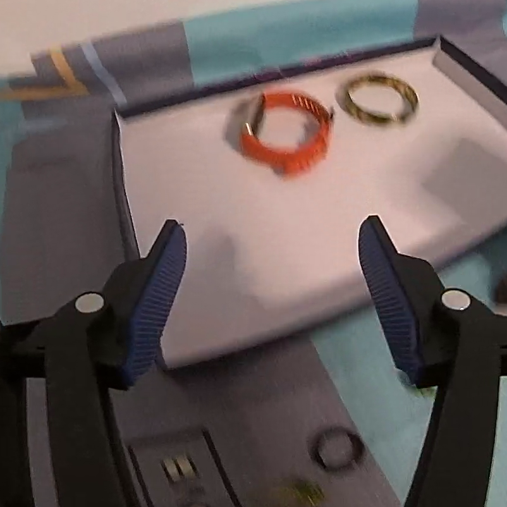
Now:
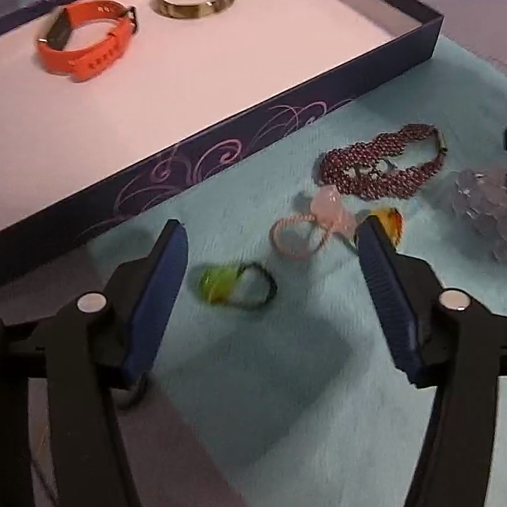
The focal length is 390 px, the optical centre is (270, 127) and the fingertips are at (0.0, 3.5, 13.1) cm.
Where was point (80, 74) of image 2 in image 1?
[288, 172]
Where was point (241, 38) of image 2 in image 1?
[424, 154]
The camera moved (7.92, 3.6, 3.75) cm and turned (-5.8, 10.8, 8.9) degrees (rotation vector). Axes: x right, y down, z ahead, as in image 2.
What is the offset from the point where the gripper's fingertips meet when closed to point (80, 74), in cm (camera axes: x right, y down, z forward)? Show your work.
Same point in image 1: (288, 172)
Lens distortion: too large to triangulate
Depth by eye ≈ 20.7 cm
Right of the camera ≈ -11.1 cm
Down from the camera ≈ -3.1 cm
From the fingertips = (right, down, depth) − fingertips = (-11.1, -3.1, 20.7) − (0.0, 3.5, 13.1) = (-11.1, -6.6, 7.6) cm
If I closed now, would that point be between the fingertips? no
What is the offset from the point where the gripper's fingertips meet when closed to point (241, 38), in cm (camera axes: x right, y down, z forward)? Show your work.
Same point in image 1: (424, 154)
Lens distortion: too large to triangulate
Depth by eye ≈ 24.2 cm
Right of the camera = (x − centre x) × depth / focal length = (241 − 270) × 24.2 / 390 = -1.8 cm
Down from the camera = (y − centre y) × depth / focal length = (38 − 127) × 24.2 / 390 = -5.5 cm
From the fingertips = (right, down, depth) − fingertips = (-1.8, -5.5, 24.2) − (0.0, 3.5, 13.1) = (-1.8, -9.0, 11.1) cm
If I closed now, would that point be between the fingertips? no
